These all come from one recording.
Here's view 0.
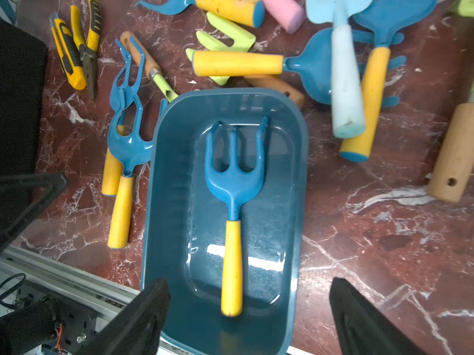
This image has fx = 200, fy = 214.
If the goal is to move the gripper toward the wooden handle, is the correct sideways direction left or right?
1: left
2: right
2
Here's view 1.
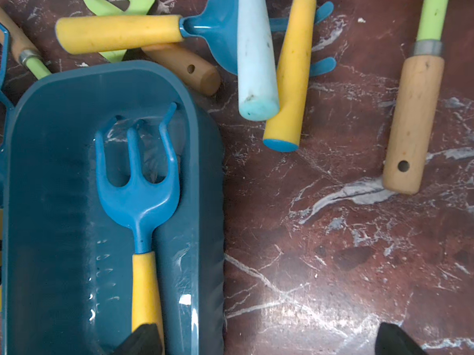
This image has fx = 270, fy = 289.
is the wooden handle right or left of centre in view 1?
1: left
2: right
2
